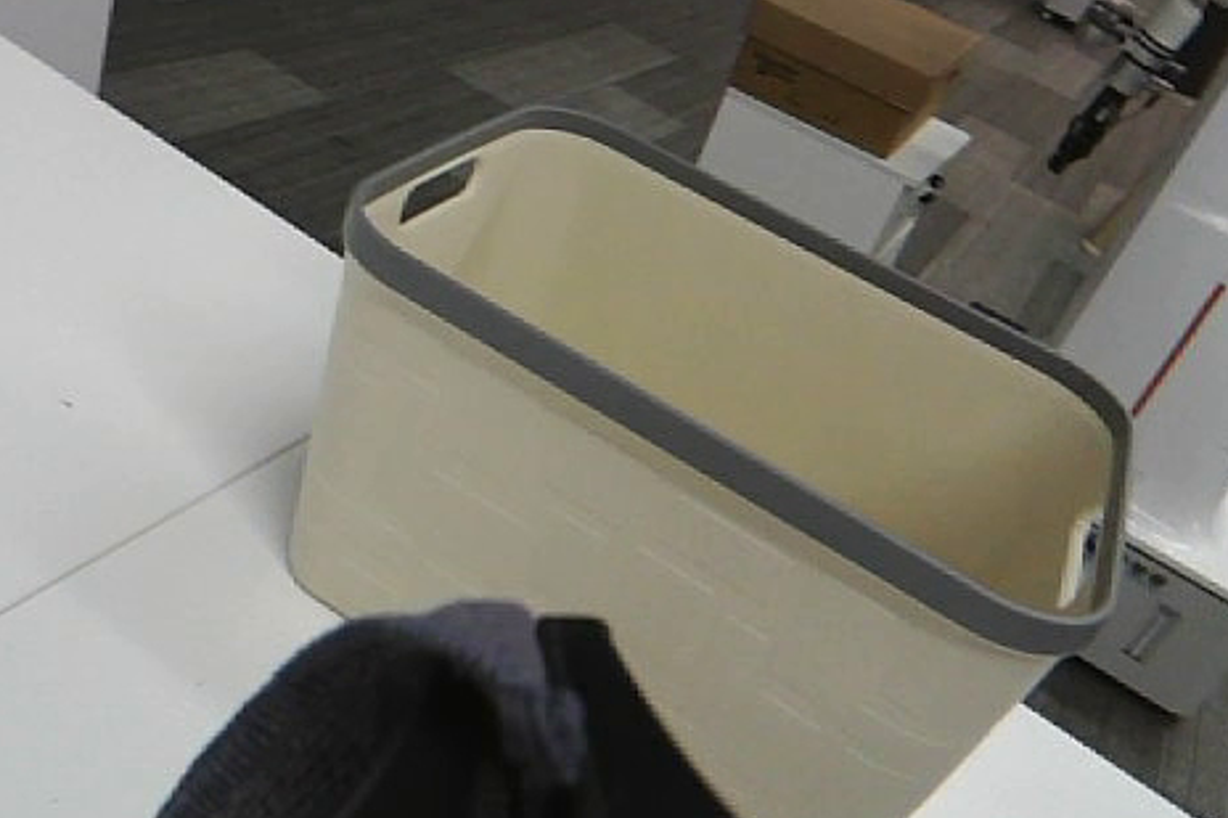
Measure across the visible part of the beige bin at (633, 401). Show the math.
True size ≈ 32.0 cm
Edge pixels: (344, 277), (1034, 680)
Size in the image = √((1034 − 344)² + (680 − 277)²) = 799 px
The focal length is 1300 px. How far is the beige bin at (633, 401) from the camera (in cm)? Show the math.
Depth = focal length × true size ÷ size in the image = 1300 × 32.0 ÷ 799 = 52.1 cm
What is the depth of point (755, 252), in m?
0.728
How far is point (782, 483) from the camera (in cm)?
50.3
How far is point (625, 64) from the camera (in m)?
3.610
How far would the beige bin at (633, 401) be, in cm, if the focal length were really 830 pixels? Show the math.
Depth = focal length × true size ÷ size in the image = 830 × 32.0 ÷ 799 = 33.2 cm
